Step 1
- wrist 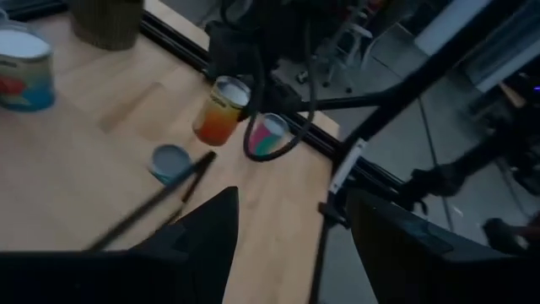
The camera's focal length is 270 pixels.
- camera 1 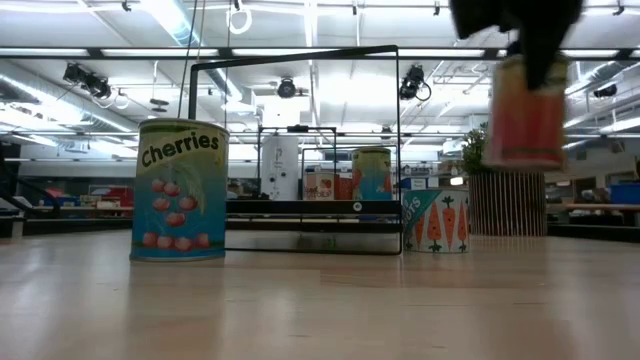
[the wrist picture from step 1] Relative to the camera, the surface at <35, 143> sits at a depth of 36.5 centimetres.
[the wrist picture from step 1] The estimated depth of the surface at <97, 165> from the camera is 39.1 centimetres.
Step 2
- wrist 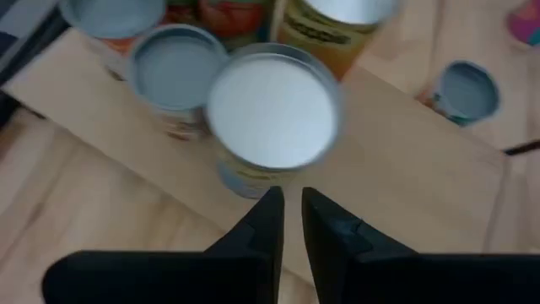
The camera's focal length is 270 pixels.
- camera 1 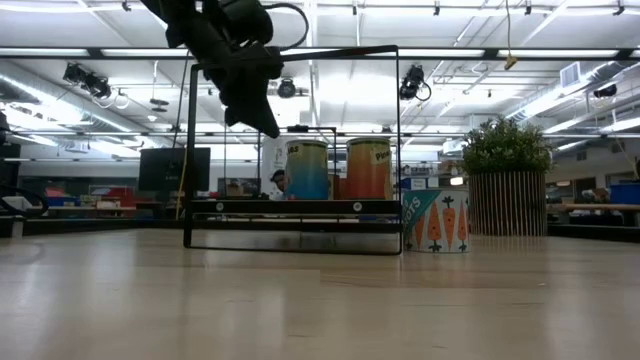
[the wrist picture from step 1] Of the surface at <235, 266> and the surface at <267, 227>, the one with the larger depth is the surface at <267, 227>.
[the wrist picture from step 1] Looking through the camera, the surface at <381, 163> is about 270.9 centimetres away.
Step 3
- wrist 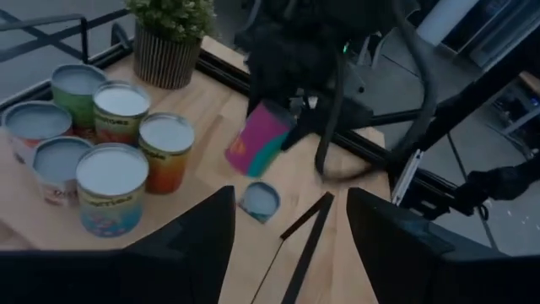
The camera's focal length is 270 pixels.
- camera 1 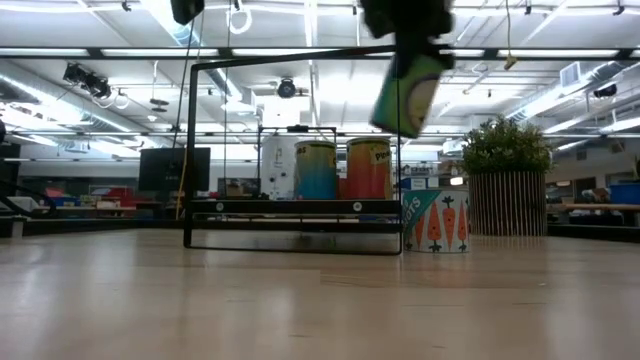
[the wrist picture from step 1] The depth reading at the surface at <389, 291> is 7.7 centimetres.
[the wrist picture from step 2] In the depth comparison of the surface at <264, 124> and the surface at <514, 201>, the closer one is the surface at <264, 124>.
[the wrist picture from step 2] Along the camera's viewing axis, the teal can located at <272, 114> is 12.9 centimetres out.
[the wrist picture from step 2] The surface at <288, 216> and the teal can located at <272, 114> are 10.9 centimetres apart.
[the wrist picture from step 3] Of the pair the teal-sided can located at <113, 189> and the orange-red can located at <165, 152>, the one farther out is the orange-red can.
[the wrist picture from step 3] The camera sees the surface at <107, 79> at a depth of 36.9 centimetres.
